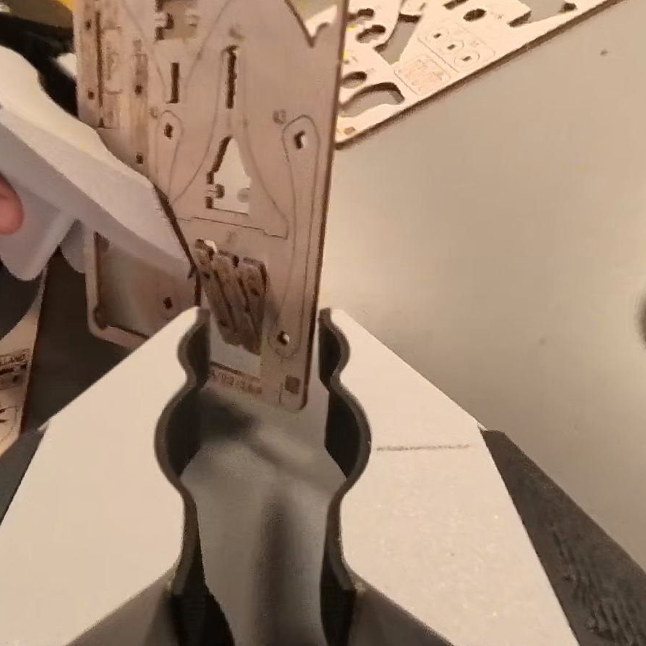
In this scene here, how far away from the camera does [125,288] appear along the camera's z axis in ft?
0.595

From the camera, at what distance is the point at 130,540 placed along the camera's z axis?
0.237 ft

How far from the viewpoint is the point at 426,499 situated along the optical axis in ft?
0.271

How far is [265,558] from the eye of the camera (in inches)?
6.07

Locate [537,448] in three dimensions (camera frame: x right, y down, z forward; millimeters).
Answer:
(54, 34, 157)

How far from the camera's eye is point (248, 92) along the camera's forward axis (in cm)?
13.4

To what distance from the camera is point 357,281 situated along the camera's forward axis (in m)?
0.202

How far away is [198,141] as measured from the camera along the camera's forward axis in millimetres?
147

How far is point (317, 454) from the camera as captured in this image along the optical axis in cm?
16.9

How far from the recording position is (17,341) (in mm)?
221
